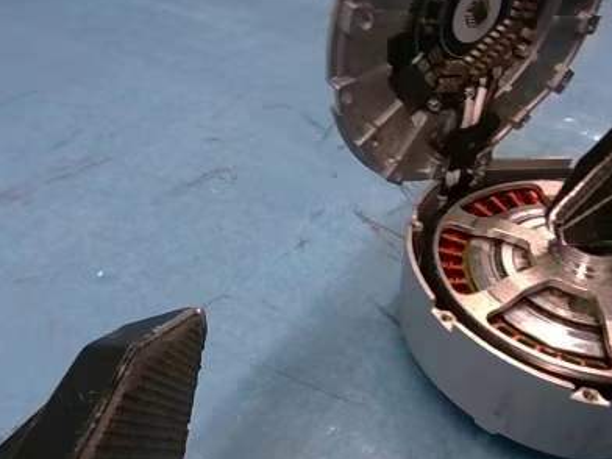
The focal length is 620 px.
How far away from the viewer does the lid at column 480, row 16 sit? Report lengths in millimeters.
~150 millimetres
camera to pixel column 561, row 77 distance pls
Report lengths in millimeters.
~166 millimetres
What's the z-distance of pixel column 269, row 253 from the camera? Report lengths in millimeters.
~200 millimetres
What is the distance between the camera and pixel column 364, row 314? Report lengths in millimeters.
~178 millimetres
How far from the camera would you say pixel column 46, row 133 is? Report lengths in millimeters.
~257 millimetres
